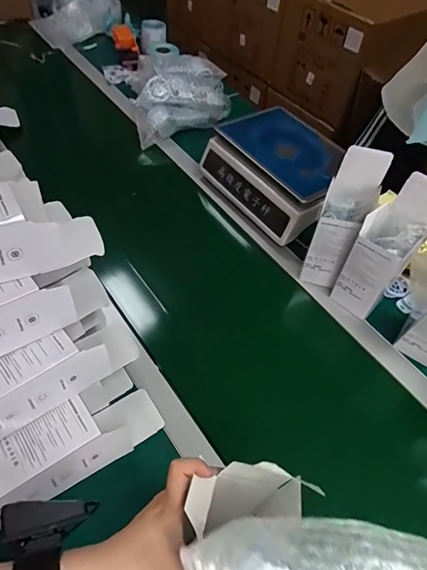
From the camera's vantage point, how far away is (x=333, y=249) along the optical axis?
682mm

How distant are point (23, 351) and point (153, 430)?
0.689 feet

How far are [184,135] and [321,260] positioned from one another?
1.836 ft

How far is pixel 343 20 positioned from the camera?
128.1 cm

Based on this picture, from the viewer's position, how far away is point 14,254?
43.8 cm

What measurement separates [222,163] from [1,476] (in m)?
0.67

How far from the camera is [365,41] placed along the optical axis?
127.0 cm

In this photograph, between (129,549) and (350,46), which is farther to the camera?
(350,46)

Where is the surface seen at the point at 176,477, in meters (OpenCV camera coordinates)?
(-0.032, 0.168, 0.355)

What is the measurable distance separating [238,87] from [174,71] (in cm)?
94.1

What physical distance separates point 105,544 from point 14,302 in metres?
0.26

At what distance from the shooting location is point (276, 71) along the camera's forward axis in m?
1.60

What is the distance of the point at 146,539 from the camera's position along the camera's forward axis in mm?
334

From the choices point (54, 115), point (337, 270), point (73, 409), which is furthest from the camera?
point (54, 115)

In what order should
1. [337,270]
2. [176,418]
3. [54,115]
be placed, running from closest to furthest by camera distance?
1. [176,418]
2. [337,270]
3. [54,115]

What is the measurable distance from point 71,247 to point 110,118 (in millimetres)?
1023

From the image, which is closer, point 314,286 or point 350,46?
point 314,286

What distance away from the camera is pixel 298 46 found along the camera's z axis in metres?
1.40

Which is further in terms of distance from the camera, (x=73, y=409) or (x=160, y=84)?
(x=160, y=84)

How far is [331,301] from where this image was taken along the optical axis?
2.425ft

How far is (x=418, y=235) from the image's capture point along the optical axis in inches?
23.08

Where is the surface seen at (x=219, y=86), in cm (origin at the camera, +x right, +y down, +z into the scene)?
(1.6, -49.5, 100.6)

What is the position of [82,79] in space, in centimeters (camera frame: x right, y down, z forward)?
(-40.4, -63.4, 124.8)
